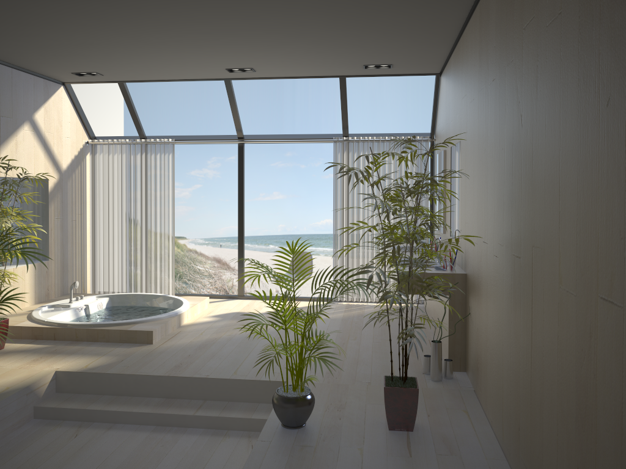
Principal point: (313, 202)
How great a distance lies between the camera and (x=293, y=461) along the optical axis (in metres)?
2.82

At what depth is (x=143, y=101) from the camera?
52.7 feet

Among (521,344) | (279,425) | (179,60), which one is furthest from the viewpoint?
(179,60)

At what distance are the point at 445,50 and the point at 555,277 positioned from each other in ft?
11.6

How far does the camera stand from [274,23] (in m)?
4.32

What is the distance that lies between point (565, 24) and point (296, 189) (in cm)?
1542

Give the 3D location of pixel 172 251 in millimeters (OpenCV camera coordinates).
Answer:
(-1853, 651, 7149)

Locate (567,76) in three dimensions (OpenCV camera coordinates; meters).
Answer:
(0.92, -0.45, 1.96)

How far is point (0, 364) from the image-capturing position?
4.40m

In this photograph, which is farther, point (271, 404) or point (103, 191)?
point (103, 191)

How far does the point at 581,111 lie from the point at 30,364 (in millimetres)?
4417

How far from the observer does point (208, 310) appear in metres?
6.42

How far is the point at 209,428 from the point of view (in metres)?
3.81

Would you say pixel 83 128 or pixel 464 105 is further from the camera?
pixel 83 128

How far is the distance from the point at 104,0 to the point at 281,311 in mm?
2499

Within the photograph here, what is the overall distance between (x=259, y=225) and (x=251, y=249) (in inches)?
31.5

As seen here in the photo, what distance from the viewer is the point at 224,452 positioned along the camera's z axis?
3469 millimetres

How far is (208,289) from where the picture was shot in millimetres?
17000

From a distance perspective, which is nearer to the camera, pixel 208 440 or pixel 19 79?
pixel 208 440

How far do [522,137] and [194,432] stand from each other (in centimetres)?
289

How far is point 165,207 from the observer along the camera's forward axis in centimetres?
710

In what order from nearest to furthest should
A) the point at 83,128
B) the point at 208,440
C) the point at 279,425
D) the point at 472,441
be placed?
the point at 472,441 → the point at 279,425 → the point at 208,440 → the point at 83,128

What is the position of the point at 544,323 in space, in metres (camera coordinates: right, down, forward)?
(0.95, 0.50, 2.22)
